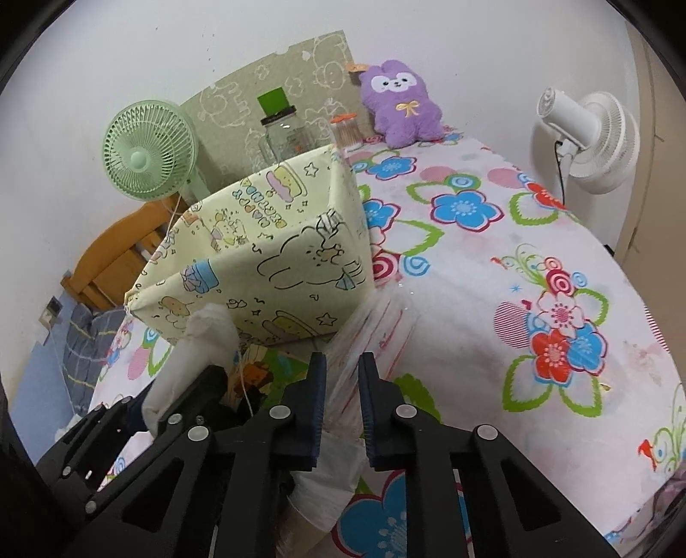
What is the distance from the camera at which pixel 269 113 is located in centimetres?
39.1

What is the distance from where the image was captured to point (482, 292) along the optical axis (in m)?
0.18

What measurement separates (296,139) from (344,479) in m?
0.50

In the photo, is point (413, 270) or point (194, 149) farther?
point (194, 149)

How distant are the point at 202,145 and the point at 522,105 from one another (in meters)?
0.85

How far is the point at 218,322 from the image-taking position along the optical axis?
13.9cm

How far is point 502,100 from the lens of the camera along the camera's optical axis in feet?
1.44

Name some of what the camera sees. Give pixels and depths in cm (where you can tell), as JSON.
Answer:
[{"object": "floral tablecloth", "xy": [472, 279], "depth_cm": 19.3}, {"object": "clear plastic packet", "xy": [365, 335]}]

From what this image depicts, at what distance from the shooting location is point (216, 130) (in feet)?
1.66

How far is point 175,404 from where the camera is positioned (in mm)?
101

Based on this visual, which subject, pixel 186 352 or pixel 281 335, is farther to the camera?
pixel 281 335

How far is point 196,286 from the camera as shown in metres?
0.15

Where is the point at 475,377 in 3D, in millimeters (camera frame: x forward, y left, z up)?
(144, -84, -52)

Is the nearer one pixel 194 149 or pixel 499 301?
pixel 499 301

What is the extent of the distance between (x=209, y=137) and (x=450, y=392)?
27.82 inches

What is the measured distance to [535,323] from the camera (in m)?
0.15

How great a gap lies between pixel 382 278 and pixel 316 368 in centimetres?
13.5

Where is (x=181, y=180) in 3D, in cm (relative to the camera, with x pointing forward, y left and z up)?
(41.0, 31.0, 22.1)
